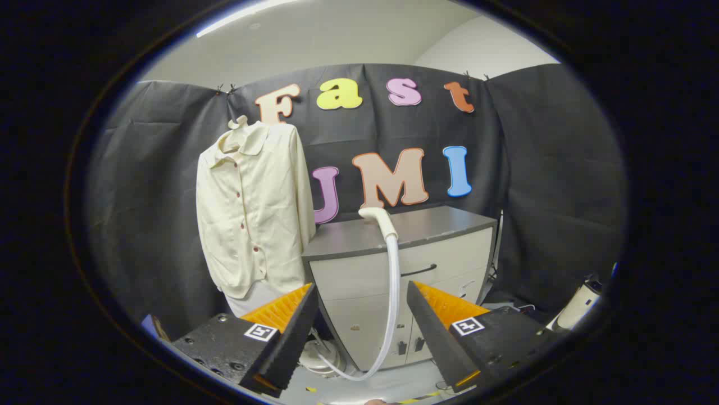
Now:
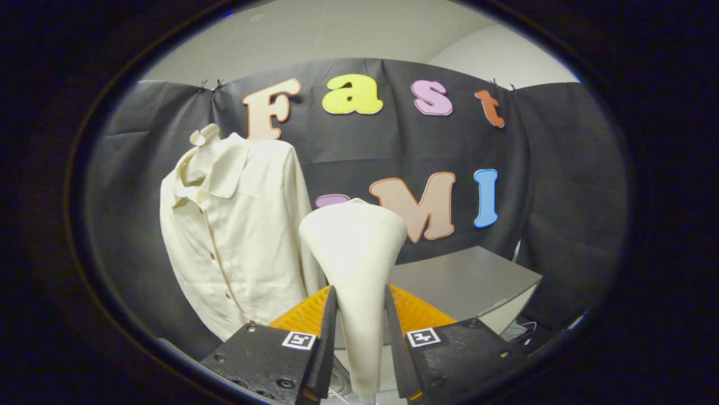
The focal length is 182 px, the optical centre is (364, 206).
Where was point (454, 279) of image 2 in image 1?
[417, 222]
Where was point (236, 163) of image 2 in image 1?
[261, 136]
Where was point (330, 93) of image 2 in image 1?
[322, 94]
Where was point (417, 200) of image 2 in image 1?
[391, 170]
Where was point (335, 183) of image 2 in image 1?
[327, 159]
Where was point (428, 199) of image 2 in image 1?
[401, 169]
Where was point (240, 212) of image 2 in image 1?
[262, 162]
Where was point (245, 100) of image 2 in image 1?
[257, 101]
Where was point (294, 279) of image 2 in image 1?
[291, 202]
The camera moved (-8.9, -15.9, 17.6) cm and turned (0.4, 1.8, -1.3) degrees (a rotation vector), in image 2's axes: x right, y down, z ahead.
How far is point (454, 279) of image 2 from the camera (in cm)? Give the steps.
In image 1: (417, 222)
Lens distortion: too large to triangulate
Depth by eye ≈ 41.6 cm
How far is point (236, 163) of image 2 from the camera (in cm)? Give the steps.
In image 1: (261, 136)
Lens distortion: too large to triangulate
Depth by eye ≈ 25.9 cm
